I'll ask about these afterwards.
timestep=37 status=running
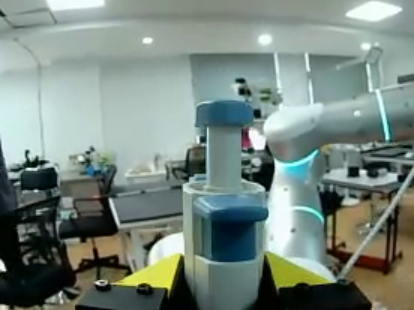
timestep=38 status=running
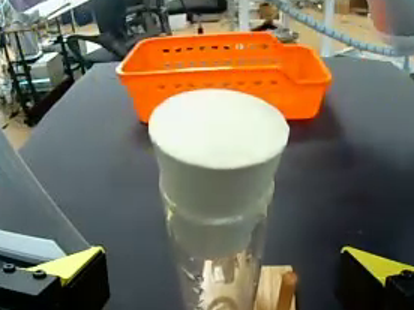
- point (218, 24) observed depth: 3.22 m
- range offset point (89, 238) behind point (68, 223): 0.06 m
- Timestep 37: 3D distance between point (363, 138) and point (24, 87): 5.29 m
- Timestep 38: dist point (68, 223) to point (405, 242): 0.32 m
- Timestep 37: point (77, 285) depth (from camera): 2.38 m
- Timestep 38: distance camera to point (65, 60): 2.37 m
